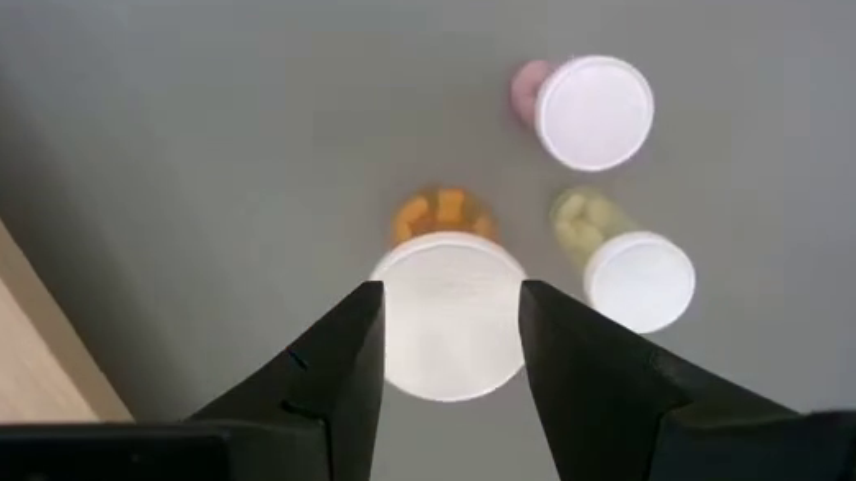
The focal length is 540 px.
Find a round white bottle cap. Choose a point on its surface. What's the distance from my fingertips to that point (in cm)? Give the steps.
Where the fingertips would meet: at (466, 314), depth ≈ 10.9 cm
Round white bottle cap: at (640, 278), depth ≈ 13.6 cm
Forward = object depth - fingertip depth = 13.6 - 10.9 = 2.7 cm
Right of the fingertips ≈ 4.7 cm
Down from the fingertips ≈ -0.4 cm
Distance = √(forward² + right² + down²) = √(2.7² + 4.7² + (-0.4)²) = 5.4 cm
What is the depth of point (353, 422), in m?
0.07
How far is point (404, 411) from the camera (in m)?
0.22
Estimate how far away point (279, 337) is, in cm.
21.2
